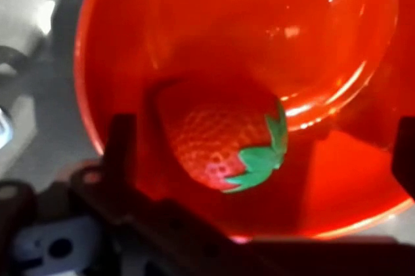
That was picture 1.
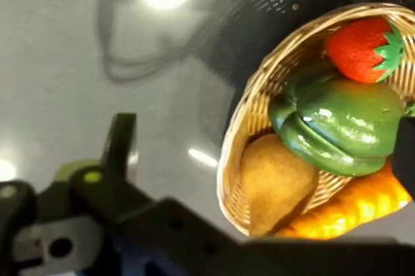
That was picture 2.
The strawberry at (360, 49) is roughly 2 inches across.
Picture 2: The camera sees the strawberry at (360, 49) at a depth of 13 inches.
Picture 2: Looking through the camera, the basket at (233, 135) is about 14 inches away.
